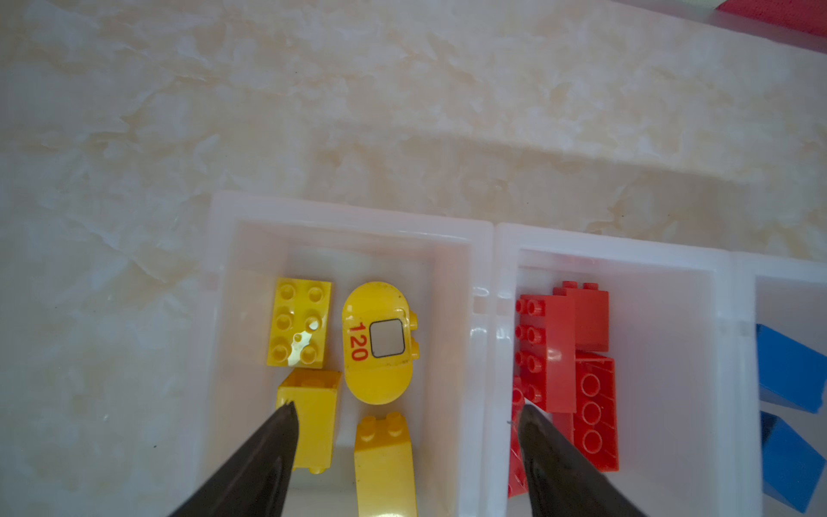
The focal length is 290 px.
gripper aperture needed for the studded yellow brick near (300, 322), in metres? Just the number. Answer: 0.032
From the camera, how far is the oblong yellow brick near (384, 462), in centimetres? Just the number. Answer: 15.8
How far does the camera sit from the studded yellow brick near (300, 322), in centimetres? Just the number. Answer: 17.3
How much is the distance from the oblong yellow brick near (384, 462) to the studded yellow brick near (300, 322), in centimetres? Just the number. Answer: 8.7
